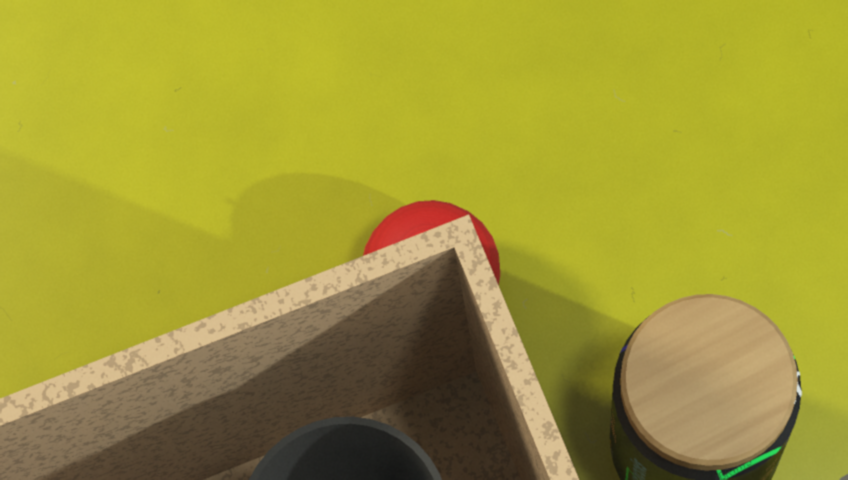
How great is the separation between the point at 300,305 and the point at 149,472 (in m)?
0.188

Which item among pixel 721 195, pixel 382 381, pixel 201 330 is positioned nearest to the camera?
pixel 201 330

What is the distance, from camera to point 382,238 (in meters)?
1.135

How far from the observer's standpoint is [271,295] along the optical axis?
95.6 centimetres

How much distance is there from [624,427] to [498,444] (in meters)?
0.129

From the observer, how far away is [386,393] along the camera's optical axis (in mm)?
1138

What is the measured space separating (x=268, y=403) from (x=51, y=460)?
0.103m

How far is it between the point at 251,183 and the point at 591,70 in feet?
0.584

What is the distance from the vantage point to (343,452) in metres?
1.018

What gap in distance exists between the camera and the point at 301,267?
118.8cm

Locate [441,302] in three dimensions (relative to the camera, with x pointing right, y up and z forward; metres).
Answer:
(0.007, -0.026, 1.026)

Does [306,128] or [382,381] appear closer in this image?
[382,381]

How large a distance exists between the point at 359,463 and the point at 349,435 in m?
0.031

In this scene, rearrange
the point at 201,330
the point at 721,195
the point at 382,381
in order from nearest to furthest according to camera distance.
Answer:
the point at 201,330
the point at 382,381
the point at 721,195

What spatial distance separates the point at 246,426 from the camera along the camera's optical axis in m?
1.096

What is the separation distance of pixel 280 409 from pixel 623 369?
6.44 inches

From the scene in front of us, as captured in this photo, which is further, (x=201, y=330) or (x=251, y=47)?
(x=251, y=47)

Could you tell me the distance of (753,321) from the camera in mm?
1027

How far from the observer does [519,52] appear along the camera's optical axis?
121.3cm

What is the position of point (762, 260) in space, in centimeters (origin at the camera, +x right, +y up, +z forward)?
(16.4, -1.0, 117.5)

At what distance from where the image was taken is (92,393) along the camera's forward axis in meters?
0.956

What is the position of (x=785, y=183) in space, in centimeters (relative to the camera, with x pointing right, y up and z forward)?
(17.6, 2.8, 118.5)
